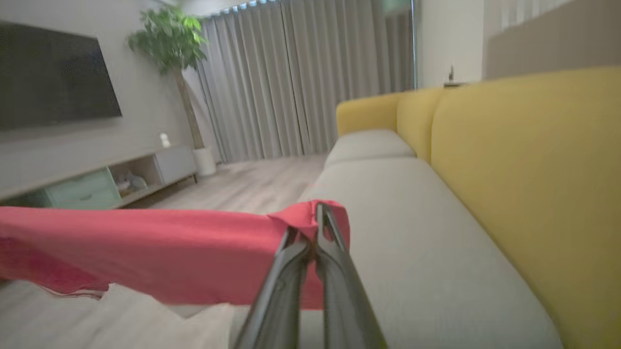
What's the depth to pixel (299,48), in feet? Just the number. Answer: 10.7
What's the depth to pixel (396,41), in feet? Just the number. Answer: 9.9
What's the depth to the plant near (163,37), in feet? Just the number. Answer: 8.6
